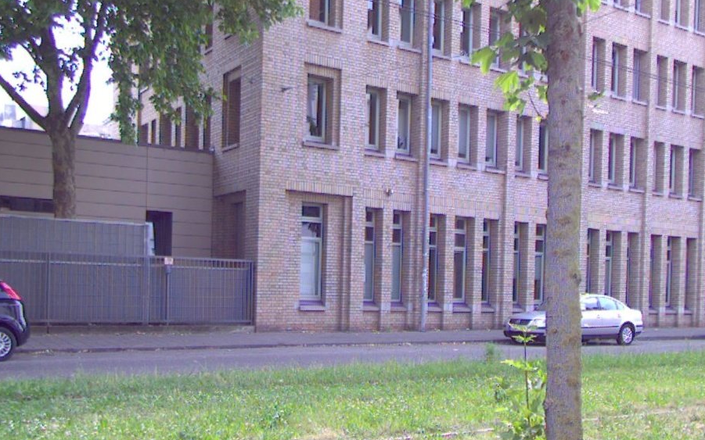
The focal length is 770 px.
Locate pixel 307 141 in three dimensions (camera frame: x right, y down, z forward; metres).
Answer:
(-1.32, -2.13, 22.29)

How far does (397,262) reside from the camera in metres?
24.6

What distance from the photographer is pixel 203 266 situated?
20.5 meters

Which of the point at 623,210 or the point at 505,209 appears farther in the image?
the point at 623,210

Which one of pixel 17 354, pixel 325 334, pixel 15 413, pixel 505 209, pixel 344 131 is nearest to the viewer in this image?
pixel 15 413

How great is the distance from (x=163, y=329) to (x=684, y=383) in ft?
40.4

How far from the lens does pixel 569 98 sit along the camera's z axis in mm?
3434

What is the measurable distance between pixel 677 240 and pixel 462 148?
1169cm

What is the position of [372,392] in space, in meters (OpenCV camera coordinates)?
(0.24, 2.02, 9.25)

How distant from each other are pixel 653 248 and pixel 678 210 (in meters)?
2.05

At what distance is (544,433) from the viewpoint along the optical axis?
285 inches

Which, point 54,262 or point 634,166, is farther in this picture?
point 634,166

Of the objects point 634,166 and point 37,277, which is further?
point 634,166

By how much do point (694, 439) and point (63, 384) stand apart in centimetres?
704

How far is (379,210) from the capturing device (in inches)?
936

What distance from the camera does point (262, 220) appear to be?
2128cm

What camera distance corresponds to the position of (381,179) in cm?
2380

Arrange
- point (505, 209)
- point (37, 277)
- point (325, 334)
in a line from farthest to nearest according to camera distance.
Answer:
point (505, 209) > point (325, 334) > point (37, 277)

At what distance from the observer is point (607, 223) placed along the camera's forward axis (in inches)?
1175

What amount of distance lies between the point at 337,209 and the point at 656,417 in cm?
1523

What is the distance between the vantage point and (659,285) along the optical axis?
31442mm

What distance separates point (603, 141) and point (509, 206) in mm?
6299

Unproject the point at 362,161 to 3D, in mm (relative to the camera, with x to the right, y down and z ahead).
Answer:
(276, -1676, 23512)
